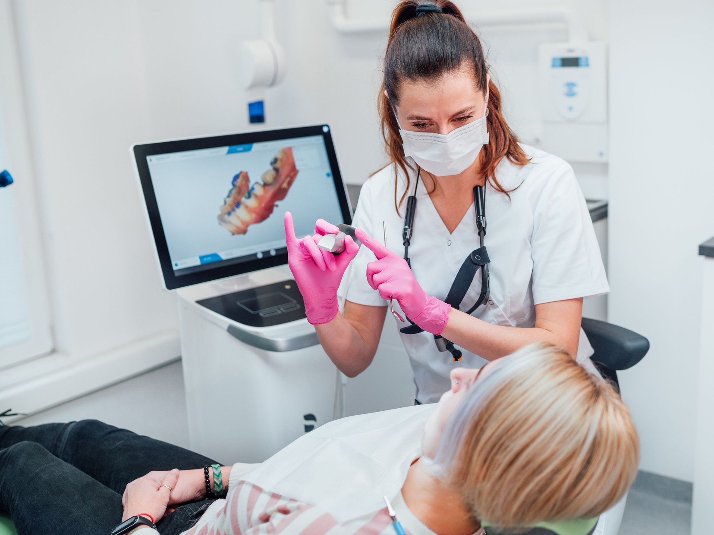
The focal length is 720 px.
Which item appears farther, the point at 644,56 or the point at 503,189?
the point at 644,56

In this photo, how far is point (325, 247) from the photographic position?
4.10 feet

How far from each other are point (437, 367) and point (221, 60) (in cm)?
167

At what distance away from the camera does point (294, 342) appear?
159 centimetres

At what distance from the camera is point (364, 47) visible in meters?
2.36

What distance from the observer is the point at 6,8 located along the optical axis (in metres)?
2.43

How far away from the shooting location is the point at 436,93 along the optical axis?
4.03ft

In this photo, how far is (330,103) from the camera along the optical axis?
2.50 m

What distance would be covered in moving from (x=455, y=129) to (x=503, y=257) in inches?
10.9

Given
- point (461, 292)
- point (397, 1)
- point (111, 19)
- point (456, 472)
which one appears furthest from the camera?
point (111, 19)

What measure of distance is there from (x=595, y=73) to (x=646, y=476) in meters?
1.17

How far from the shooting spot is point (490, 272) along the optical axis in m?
1.40

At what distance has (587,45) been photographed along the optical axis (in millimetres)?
1894

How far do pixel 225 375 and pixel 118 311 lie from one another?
131 cm

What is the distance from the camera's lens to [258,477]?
106 centimetres

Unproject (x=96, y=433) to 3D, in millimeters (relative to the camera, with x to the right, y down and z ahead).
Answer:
(-578, 368, 1598)

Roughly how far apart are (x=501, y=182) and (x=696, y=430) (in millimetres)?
940

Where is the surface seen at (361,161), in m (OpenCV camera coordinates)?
(0.02, -0.37, 2.49)

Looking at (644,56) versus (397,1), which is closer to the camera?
(644,56)

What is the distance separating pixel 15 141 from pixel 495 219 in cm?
189

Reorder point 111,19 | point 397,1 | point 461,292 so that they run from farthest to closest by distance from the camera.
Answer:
point 111,19
point 397,1
point 461,292

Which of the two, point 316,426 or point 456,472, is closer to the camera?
point 456,472

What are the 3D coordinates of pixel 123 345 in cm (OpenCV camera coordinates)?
(-94, 32, 292)
